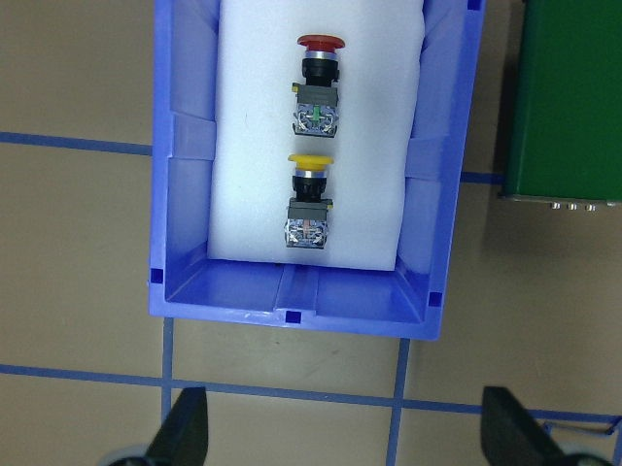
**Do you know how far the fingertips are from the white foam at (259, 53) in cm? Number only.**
31.1

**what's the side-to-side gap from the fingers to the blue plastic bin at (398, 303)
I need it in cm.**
right by 5.1

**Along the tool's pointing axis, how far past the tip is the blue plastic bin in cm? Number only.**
18.3

